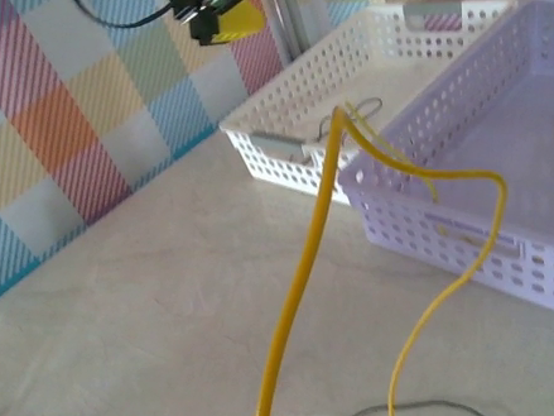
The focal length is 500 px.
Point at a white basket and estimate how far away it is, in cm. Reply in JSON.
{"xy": [385, 53], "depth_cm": 68.8}
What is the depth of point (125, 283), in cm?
57.4
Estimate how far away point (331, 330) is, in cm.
42.1
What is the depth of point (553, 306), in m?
0.353
